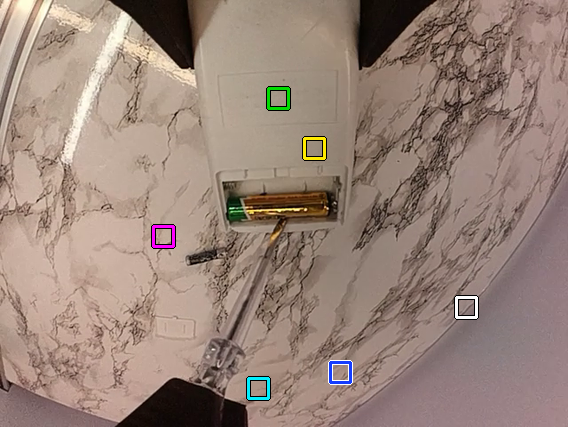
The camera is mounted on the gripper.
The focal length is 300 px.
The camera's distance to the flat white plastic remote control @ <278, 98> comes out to 9 cm.
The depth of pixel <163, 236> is 28 cm.
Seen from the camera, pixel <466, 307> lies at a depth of 45 cm.
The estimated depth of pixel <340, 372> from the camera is 45 cm.
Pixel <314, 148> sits 10 cm from the camera.
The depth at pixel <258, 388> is 43 cm.
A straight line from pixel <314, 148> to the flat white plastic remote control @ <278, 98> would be 2 cm long.
